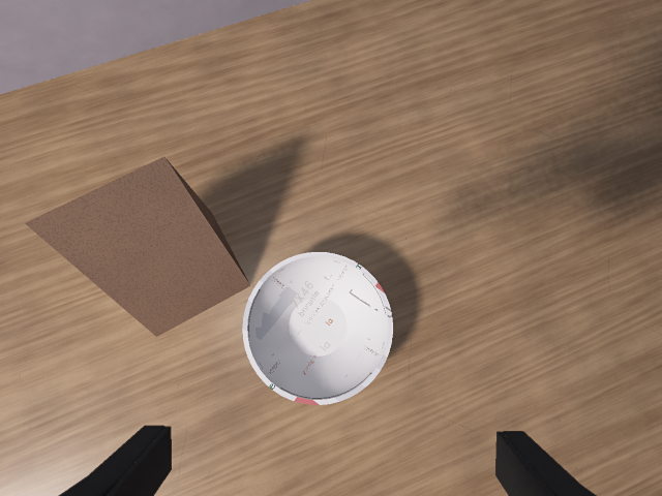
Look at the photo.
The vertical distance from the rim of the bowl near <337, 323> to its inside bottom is 3.1 centimetres.
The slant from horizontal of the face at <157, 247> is 57°.
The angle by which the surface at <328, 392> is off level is 59°.
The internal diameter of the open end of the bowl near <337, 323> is 9.9 centimetres.
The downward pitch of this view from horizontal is 78°.
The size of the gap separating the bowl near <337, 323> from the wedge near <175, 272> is 2.6 centimetres.
